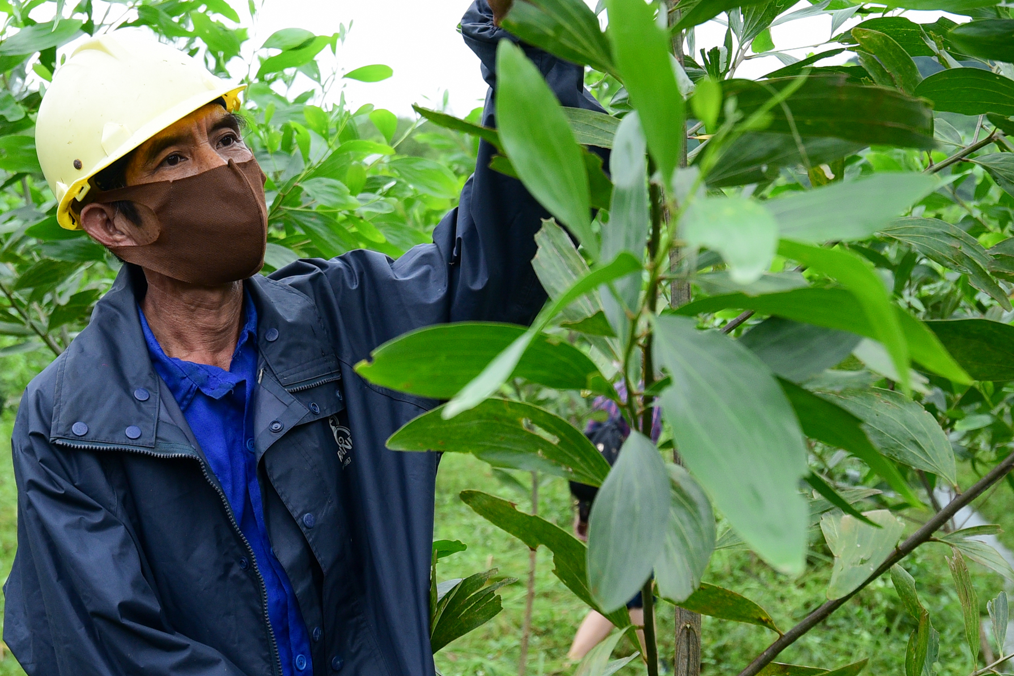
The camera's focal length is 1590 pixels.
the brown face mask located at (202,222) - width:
18.6 cm
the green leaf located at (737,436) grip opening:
7.1 cm
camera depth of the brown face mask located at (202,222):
193.0 cm
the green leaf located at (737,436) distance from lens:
96.7 cm
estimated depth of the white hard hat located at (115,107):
195.1 cm
